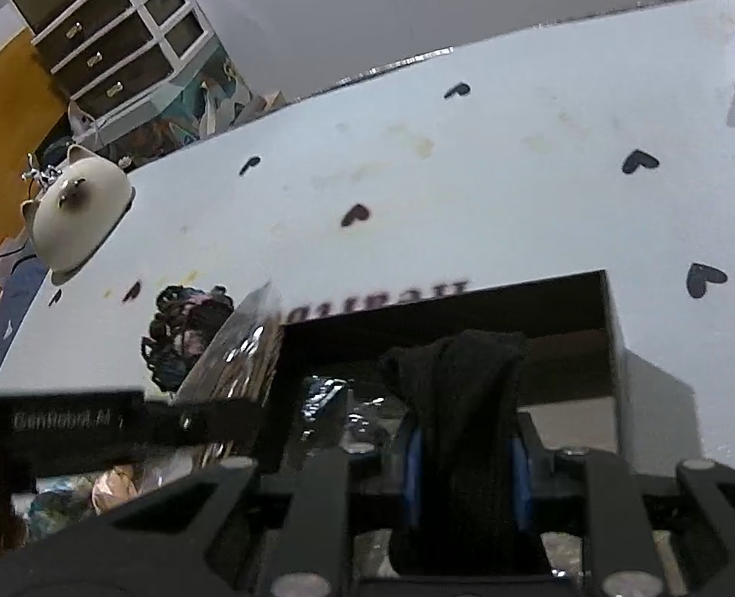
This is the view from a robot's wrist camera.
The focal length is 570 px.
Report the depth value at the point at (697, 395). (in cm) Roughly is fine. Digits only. 25
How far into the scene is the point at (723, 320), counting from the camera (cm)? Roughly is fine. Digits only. 26
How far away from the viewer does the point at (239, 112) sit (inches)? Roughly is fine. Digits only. 54
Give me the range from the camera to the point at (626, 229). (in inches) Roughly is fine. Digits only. 13
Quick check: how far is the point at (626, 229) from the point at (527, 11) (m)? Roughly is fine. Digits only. 0.96
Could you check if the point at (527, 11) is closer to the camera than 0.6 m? No
